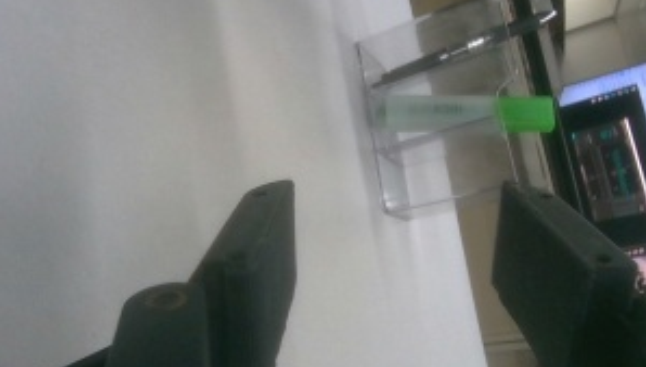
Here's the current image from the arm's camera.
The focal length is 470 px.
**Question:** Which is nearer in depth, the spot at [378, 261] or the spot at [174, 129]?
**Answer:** the spot at [174, 129]

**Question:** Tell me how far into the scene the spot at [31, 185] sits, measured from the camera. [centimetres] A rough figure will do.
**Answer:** 11cm

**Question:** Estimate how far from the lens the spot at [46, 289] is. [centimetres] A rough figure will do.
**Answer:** 11cm

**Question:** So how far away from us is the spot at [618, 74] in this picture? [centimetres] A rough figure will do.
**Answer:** 353cm

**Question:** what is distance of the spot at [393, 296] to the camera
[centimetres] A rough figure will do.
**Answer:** 29cm

